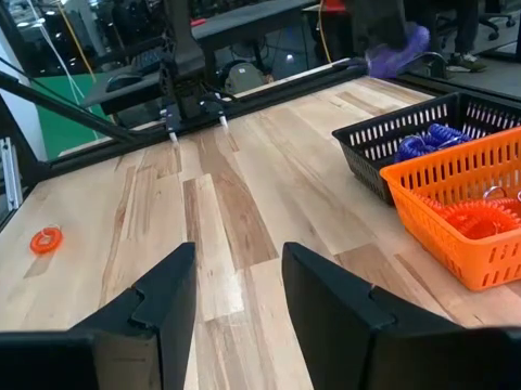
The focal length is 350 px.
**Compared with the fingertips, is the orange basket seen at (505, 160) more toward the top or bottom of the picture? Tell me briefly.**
The orange basket seen at (505, 160) is nearer the top of the picture than the fingertips.

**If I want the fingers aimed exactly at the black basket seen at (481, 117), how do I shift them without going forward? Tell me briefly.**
Jog 274mm to the right and 5mm up.

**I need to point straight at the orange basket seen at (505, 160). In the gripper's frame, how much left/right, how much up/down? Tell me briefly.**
Go 244mm to the right and 22mm down.

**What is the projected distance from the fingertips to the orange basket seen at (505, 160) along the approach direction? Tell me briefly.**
About 200mm, forward only.

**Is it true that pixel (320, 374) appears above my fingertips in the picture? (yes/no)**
No.

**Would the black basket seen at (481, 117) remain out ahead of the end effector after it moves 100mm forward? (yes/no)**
Yes

